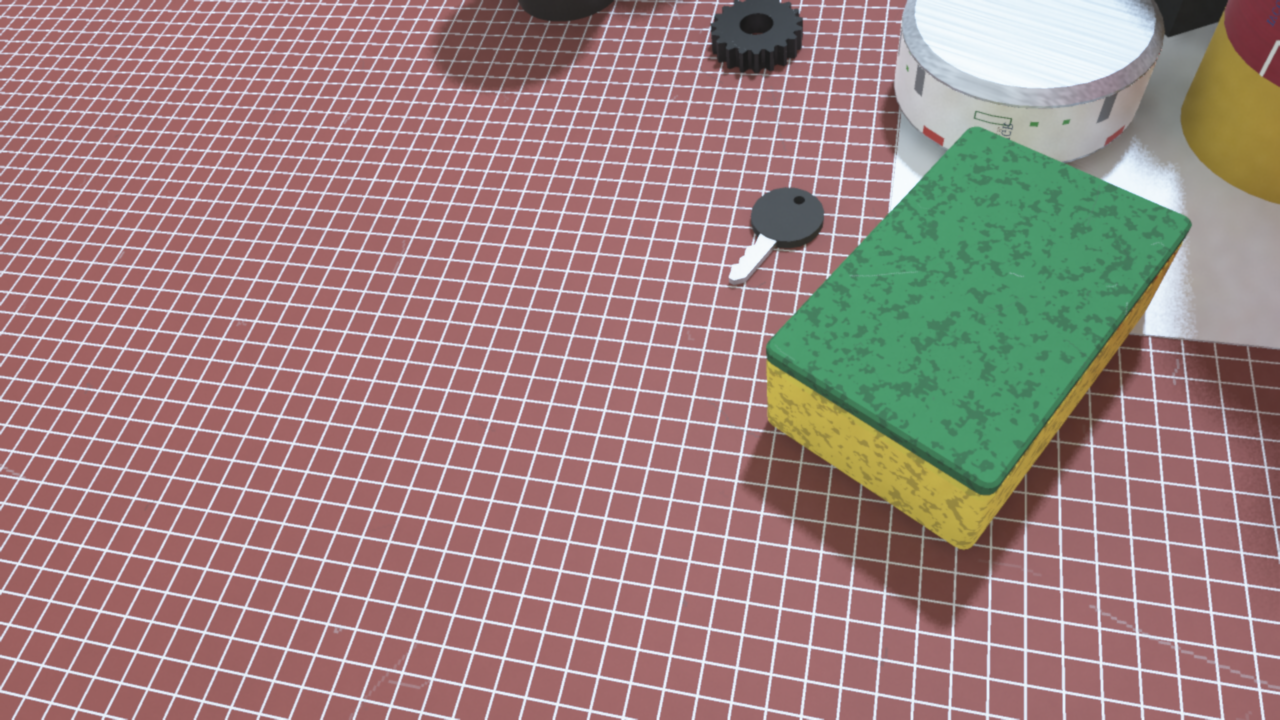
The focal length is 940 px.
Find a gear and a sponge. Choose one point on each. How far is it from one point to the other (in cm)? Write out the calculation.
Gear: at (759, 47), depth ≈ 36.7 cm
Sponge: at (968, 328), depth ≈ 24.6 cm
Gap across the image ≈ 12.1 cm
Depth gap = 36.7 - 24.6 = 12.1 cm
Distance = √(gap across the image² + depth gap²) = √(12.1² + 12.1²) = 17.1 cm
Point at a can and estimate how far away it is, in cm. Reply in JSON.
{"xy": [1027, 70], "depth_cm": 30.4}
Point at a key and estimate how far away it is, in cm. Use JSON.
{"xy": [779, 227], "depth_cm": 32.2}
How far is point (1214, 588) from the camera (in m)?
0.241
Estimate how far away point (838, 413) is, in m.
0.246
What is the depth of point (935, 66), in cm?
31.4
